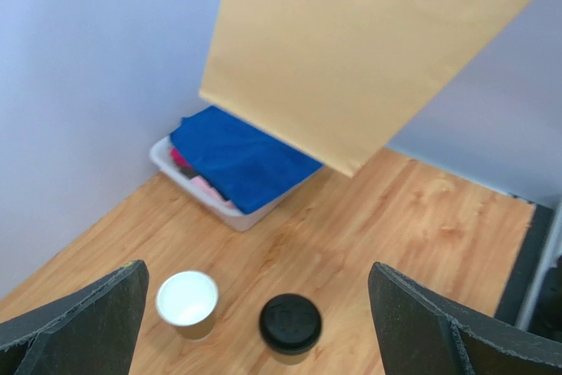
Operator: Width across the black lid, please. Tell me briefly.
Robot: roughly 0.084 metres
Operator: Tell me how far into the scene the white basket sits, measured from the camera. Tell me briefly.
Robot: 0.761 metres or so.
